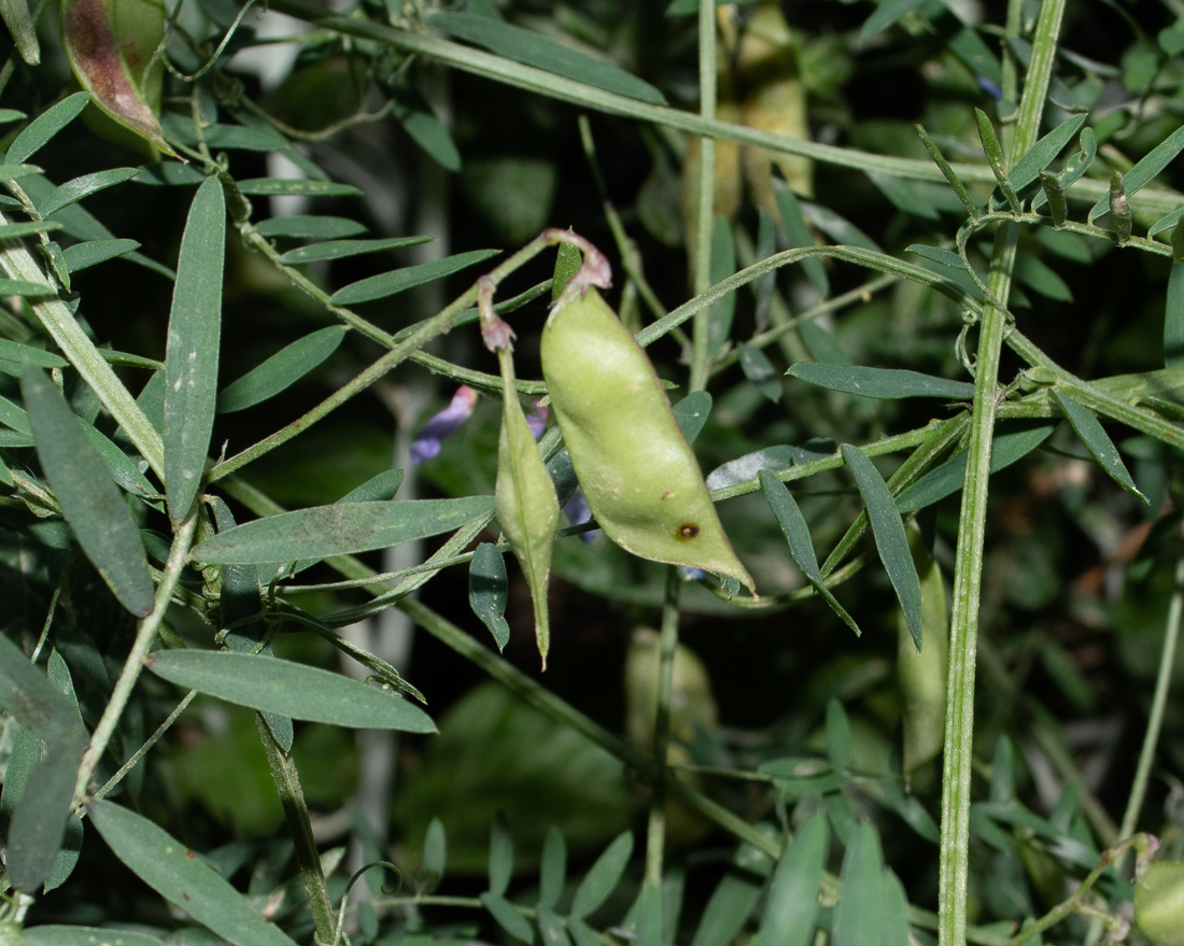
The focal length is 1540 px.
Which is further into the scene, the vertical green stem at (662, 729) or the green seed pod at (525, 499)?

vertical green stem

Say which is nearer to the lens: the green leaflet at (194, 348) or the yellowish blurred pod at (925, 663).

green leaflet

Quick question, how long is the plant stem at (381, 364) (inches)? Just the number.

1

